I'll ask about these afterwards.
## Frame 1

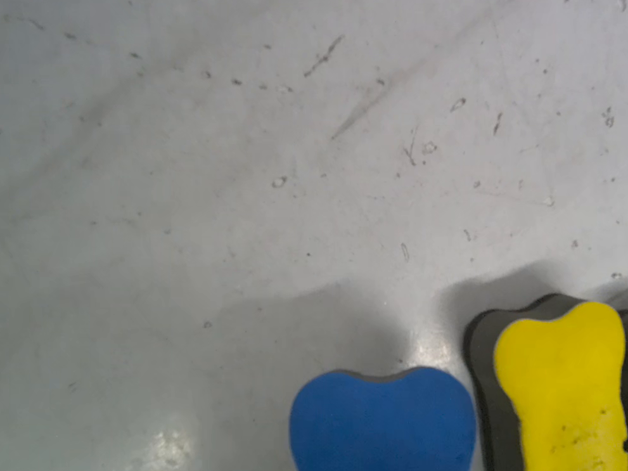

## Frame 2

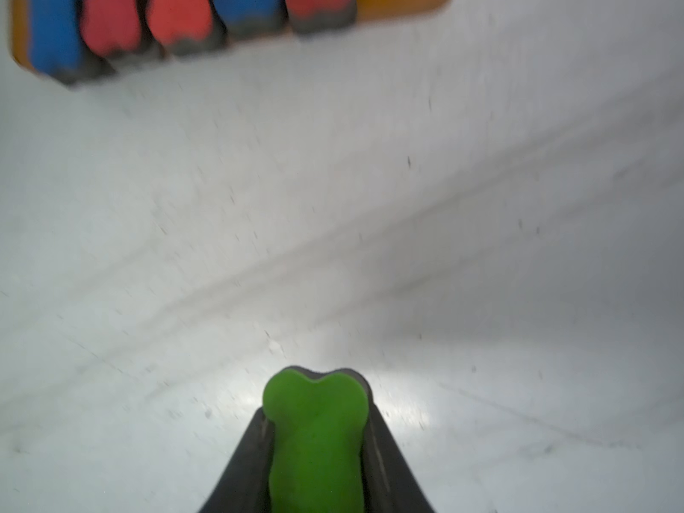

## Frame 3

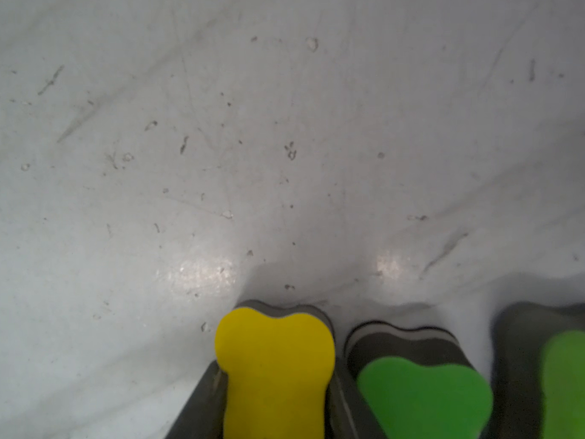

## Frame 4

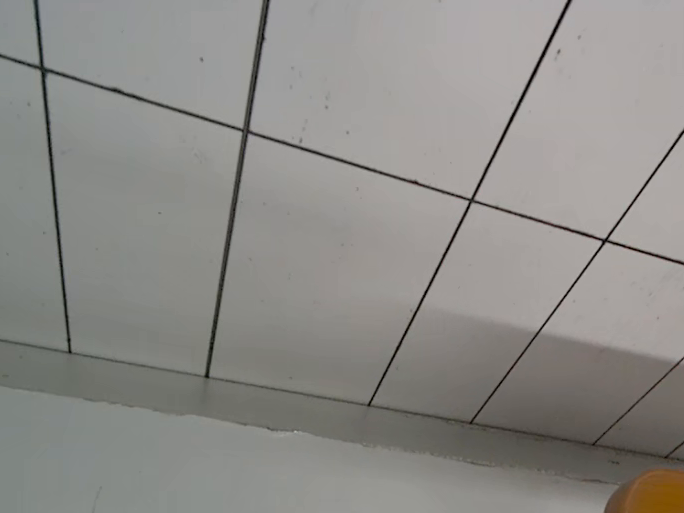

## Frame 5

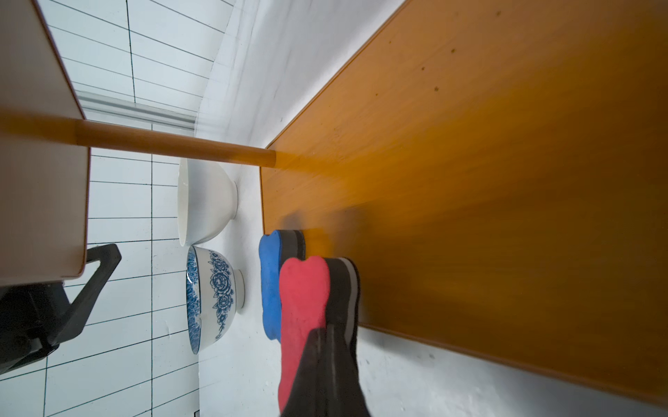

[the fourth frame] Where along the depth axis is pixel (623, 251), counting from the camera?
253 mm.
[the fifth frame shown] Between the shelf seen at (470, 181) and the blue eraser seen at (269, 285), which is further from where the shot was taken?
The blue eraser.
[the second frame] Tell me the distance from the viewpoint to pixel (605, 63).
163 mm.
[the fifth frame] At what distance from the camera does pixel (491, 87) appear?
83 mm.
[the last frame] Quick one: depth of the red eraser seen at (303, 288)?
99 mm.
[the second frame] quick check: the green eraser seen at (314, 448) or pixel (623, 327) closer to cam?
The green eraser seen at (314, 448).
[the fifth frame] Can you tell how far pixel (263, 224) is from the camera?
246 mm.
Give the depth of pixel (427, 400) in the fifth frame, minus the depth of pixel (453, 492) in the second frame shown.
-61 mm.
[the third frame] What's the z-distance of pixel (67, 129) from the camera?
94 mm.
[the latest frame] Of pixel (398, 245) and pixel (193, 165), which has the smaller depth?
Pixel (398, 245).
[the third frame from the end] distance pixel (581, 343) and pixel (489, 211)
38 mm.
